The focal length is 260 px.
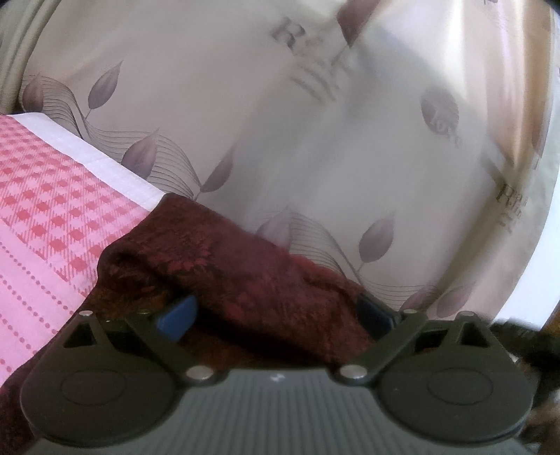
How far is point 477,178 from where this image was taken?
351 millimetres

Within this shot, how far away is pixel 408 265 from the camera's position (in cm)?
40.2

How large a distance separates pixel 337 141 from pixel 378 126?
2.60 inches

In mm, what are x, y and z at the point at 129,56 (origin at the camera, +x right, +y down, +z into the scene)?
(-240, -279, 290)

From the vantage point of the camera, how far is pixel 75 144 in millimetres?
300

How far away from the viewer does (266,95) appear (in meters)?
0.317

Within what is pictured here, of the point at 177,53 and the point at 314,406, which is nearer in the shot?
the point at 314,406

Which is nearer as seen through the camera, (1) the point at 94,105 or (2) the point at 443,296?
(1) the point at 94,105

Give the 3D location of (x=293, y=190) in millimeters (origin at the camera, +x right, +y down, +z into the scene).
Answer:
(18, -59, 364)

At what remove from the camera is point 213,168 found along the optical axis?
0.348 m

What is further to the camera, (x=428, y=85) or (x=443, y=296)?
(x=443, y=296)

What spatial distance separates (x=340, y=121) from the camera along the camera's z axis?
1.090 feet

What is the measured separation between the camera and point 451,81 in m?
0.303

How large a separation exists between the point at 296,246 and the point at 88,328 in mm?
334

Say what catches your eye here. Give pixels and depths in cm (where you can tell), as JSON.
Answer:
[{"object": "dark maroon fuzzy garment", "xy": [244, 280]}, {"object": "beige leaf-printed curtain", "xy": [315, 147], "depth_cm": 34.3}]

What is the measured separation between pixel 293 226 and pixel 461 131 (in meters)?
0.323

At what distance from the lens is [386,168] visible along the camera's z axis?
13.92 inches

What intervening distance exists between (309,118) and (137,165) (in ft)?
0.884
